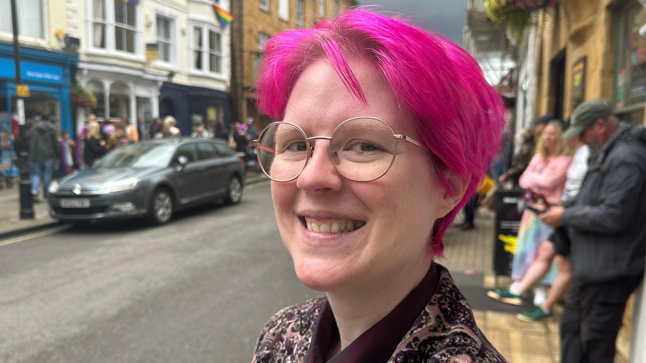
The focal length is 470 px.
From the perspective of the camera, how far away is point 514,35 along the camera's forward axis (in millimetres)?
9234

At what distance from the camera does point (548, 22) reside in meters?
8.66

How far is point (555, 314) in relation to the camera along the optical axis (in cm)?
408

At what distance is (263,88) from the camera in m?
1.38

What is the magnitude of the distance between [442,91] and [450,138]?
12 cm

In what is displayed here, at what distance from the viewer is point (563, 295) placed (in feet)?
13.8

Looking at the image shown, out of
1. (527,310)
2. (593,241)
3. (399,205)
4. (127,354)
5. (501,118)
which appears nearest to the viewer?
(399,205)

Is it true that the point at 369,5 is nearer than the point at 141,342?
Yes

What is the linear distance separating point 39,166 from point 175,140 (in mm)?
4043

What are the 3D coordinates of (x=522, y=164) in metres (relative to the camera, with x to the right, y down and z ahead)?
(2.69, -0.23, 6.27)

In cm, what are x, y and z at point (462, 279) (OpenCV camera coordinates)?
(152, 106, 507)

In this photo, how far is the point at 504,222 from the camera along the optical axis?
4816mm

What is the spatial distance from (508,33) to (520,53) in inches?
104

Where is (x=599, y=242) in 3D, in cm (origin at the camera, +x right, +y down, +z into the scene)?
(160, 35, 269)

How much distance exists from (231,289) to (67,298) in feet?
5.38

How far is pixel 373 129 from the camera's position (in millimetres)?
1055

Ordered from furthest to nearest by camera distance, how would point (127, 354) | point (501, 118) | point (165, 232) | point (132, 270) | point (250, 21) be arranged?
point (250, 21), point (165, 232), point (132, 270), point (127, 354), point (501, 118)

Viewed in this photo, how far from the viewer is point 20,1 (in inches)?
555

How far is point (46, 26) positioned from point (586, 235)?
1655cm

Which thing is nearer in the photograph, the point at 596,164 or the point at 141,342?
the point at 596,164

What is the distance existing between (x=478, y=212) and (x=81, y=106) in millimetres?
13342

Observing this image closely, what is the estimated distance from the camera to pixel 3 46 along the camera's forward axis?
13.3 metres
